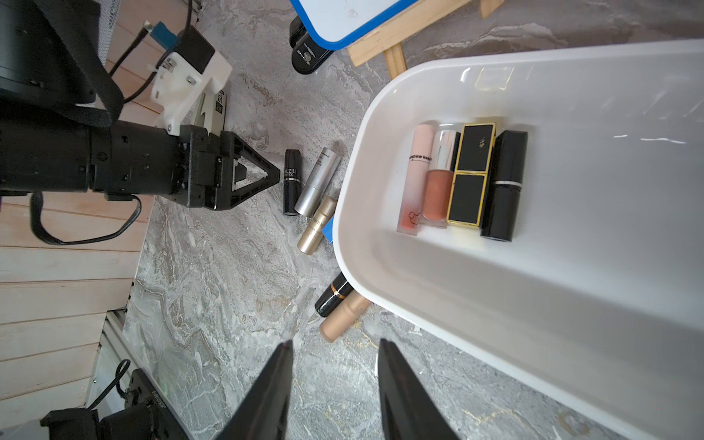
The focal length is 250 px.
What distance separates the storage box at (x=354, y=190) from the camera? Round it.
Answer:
20 cm
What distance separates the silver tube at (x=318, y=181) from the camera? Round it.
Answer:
28 cm
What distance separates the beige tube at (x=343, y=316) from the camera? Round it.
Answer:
24 cm
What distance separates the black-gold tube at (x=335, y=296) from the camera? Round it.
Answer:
24 cm
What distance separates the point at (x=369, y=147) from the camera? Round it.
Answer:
20 cm
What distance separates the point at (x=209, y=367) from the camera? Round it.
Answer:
36 cm
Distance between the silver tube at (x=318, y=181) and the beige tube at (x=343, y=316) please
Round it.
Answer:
14 cm
